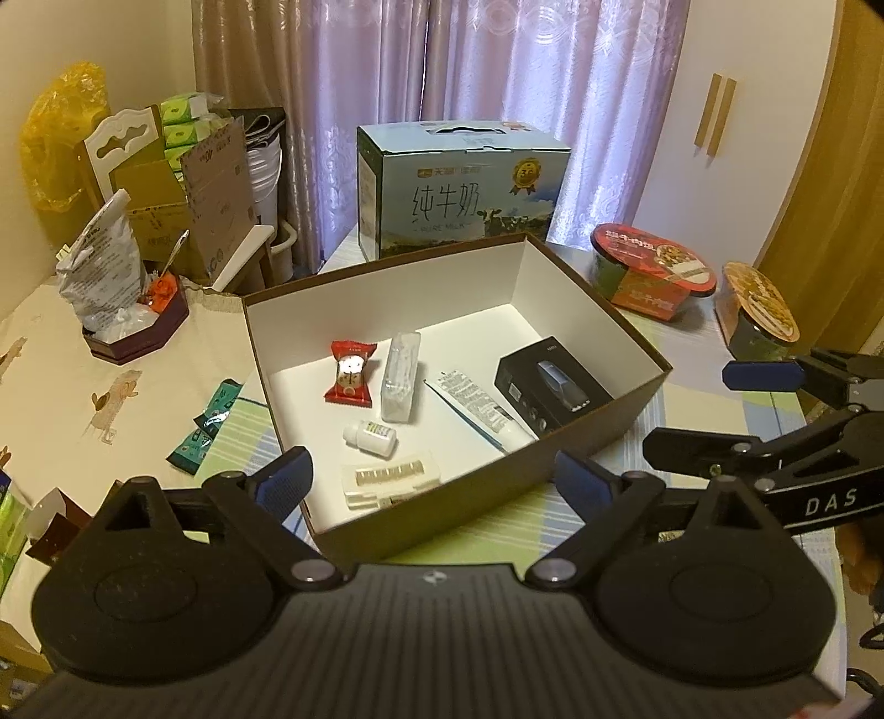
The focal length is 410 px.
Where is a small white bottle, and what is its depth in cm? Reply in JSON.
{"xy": [371, 437], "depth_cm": 38.2}
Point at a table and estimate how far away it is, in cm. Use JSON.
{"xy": [707, 399], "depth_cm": 47.5}
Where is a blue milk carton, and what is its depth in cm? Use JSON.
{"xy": [461, 193], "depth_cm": 49.8}
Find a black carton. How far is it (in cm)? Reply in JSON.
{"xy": [552, 385], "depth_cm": 41.3}
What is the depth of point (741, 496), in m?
0.073
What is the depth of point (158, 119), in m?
0.984
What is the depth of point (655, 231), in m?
1.182
